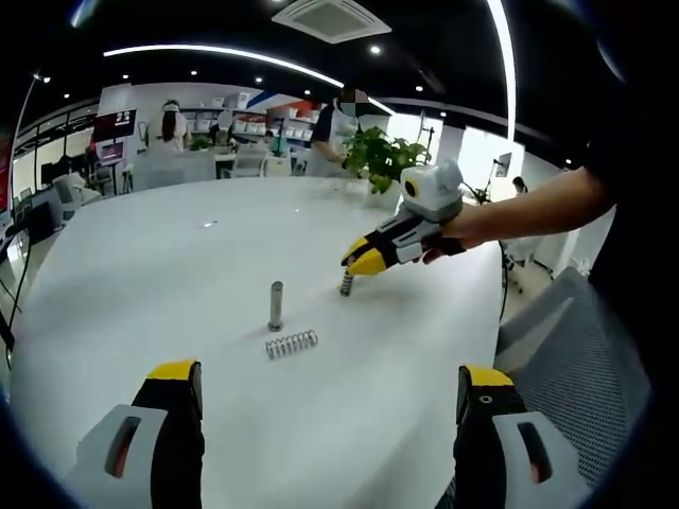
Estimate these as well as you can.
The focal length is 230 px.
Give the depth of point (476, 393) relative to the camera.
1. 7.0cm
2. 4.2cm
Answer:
1. 7.0cm
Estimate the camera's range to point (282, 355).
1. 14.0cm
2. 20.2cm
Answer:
2. 20.2cm
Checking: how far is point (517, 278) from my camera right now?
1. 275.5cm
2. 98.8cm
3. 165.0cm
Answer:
1. 275.5cm
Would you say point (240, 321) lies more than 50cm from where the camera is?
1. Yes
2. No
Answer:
2. No
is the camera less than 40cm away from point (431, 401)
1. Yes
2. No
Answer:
1. Yes
